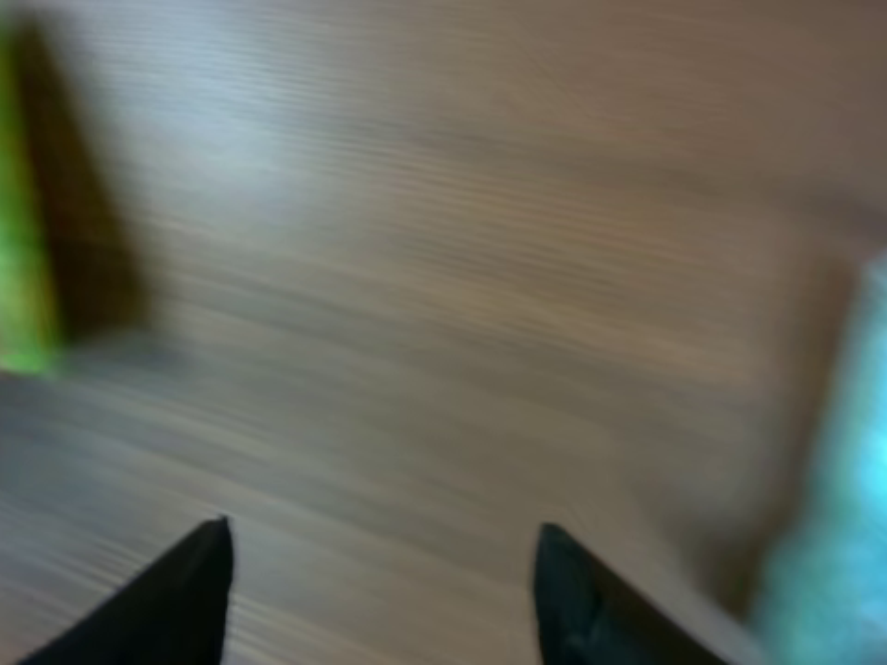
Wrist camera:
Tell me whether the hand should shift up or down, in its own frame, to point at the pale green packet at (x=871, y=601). Down.
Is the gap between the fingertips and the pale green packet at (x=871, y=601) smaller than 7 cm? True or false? False.
